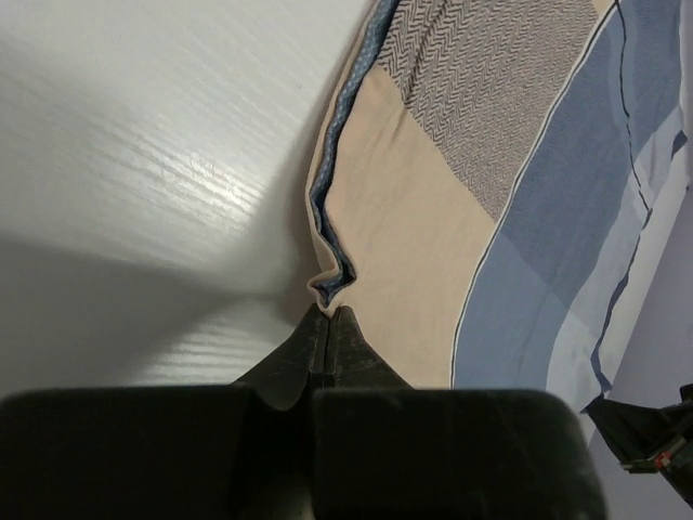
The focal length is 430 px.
Question: Let me check the distance from pixel (x=616, y=183) to pixel (x=218, y=264). Measure in cm. Say it as you would aloud.
Answer: forty centimetres

Question: please estimate depth for pixel (x=269, y=200)
Measure in cm. Say it as you would aloud.
Answer: fourteen centimetres

Question: Camera distance of pixel (x=166, y=132)? Measure in cm. Say it as you would aloud.
Answer: eleven centimetres

